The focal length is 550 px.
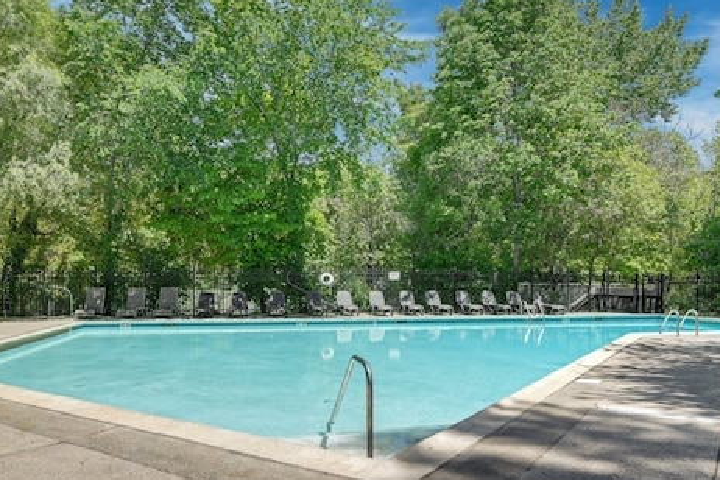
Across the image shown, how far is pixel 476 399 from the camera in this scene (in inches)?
332

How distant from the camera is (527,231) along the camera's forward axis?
73.4 ft

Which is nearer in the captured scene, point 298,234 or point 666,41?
point 298,234

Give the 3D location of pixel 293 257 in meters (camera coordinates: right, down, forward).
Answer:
(-2.43, 0.67, 20.26)

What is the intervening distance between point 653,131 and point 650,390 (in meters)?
32.7

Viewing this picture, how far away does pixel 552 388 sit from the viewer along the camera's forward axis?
257 inches

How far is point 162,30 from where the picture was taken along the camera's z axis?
2148 cm

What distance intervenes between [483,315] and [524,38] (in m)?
12.5

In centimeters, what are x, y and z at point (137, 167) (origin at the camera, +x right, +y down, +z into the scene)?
(-824, -267, 2069)

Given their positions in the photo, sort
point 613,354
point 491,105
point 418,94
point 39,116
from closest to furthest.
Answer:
point 613,354 → point 39,116 → point 491,105 → point 418,94

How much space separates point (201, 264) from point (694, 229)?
21.3 m

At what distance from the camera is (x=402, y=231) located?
27.3 m

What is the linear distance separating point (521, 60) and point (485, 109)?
99.6 inches

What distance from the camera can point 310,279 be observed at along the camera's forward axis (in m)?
20.4

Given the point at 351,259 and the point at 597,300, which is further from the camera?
the point at 351,259

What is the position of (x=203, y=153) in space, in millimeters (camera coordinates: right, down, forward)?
(-5451, -2992, 19436)

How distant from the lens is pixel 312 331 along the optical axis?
1669cm

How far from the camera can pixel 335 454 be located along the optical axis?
13.2ft

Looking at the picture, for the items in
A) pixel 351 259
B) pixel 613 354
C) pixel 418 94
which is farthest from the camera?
pixel 418 94

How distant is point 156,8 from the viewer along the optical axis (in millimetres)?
21063

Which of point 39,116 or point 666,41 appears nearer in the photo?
point 39,116

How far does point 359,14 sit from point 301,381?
47.4ft

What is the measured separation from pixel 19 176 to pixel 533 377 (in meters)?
15.6
